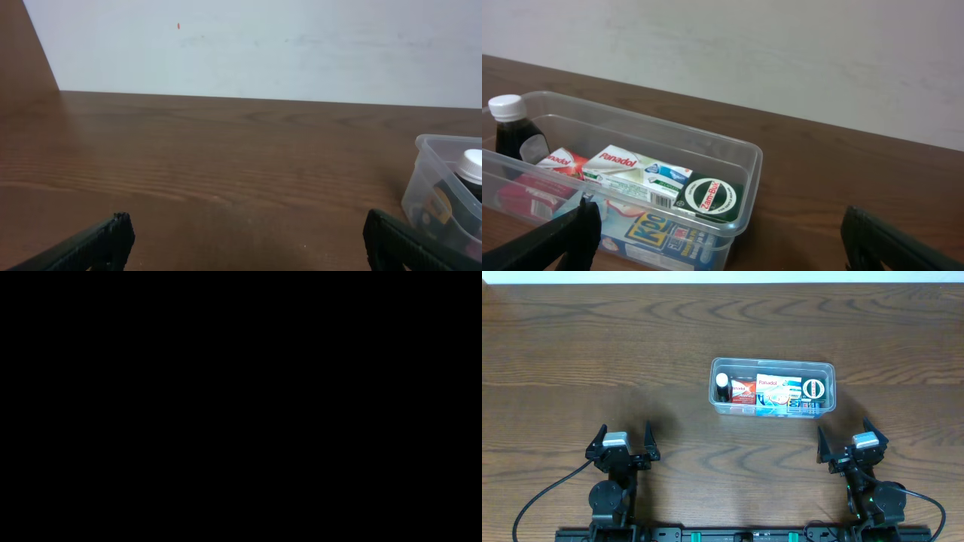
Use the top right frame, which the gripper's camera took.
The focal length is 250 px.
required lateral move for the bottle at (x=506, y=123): left
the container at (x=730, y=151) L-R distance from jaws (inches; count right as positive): 0.4
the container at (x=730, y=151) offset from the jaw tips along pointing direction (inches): 7.3
